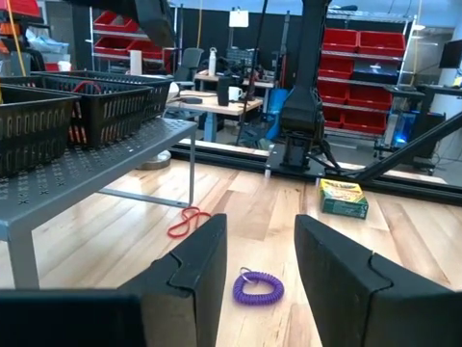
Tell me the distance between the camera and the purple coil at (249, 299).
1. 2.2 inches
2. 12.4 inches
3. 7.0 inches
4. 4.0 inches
2
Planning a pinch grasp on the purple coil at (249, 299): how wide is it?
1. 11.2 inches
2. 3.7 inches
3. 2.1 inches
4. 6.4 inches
3
